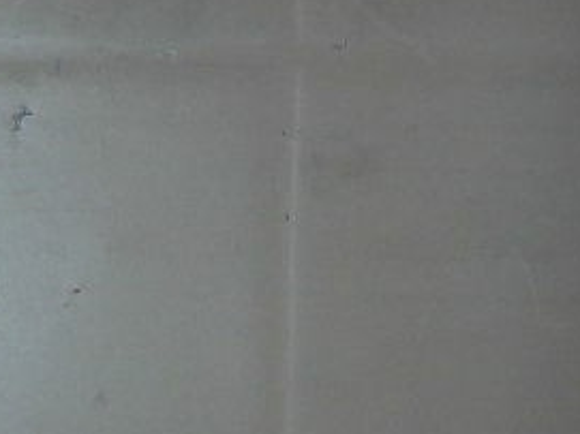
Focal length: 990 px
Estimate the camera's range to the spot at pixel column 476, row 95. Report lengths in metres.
About 0.430 m.

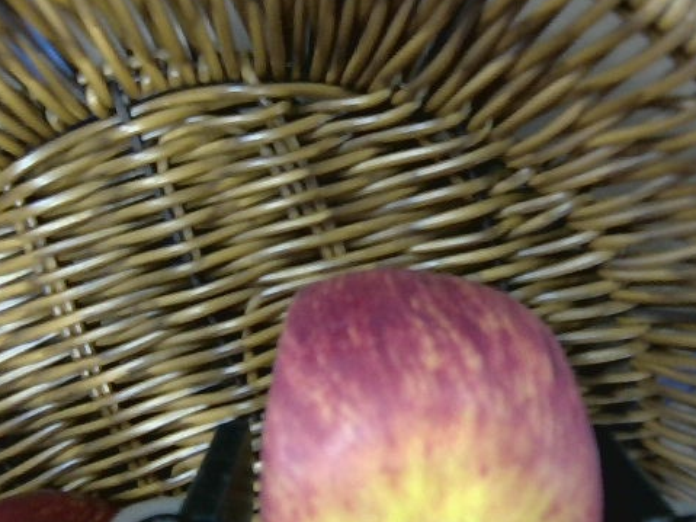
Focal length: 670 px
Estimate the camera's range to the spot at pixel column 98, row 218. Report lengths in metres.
About 0.163 m.

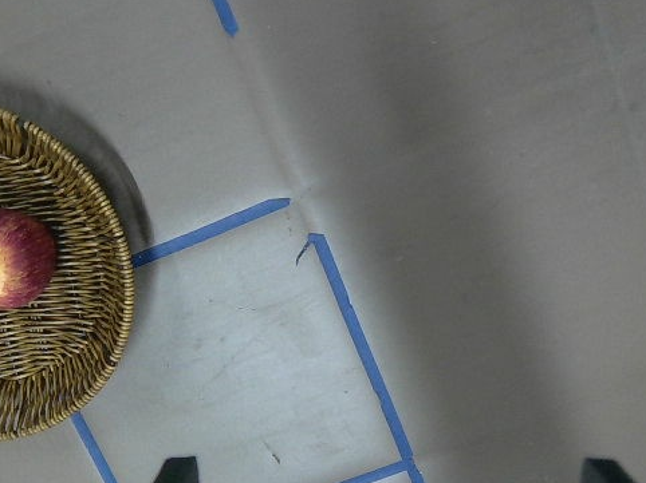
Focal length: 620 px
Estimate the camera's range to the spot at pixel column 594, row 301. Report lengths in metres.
About 0.471 m.

